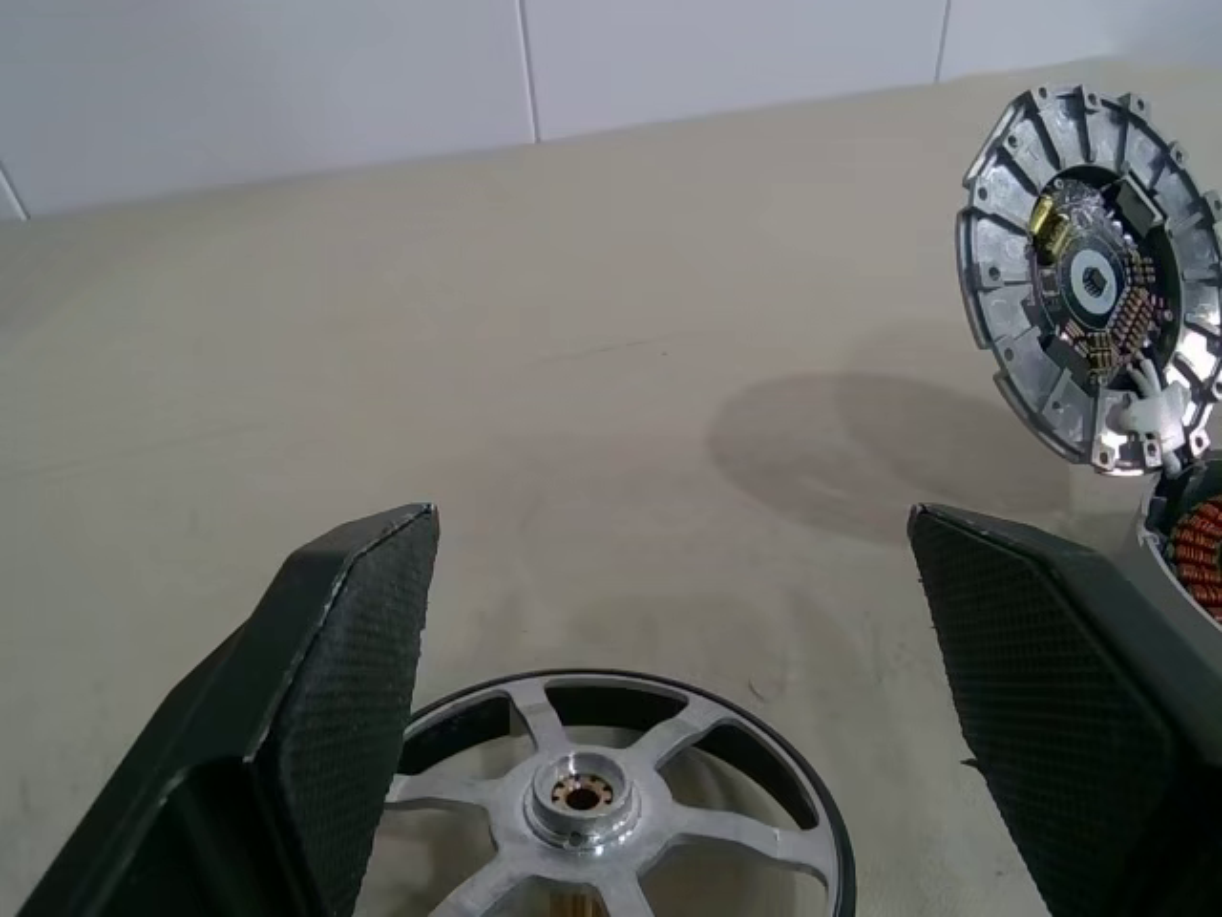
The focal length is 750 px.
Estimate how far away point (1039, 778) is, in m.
0.073
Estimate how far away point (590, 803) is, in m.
0.115
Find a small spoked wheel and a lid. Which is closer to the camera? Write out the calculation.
Small spoked wheel: at (583, 816), depth ≈ 10.7 cm
Lid: at (1083, 230), depth ≈ 17.9 cm
Comparison: 10.7 < 17.9
Answer: small spoked wheel
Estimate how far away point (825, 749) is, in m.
0.144
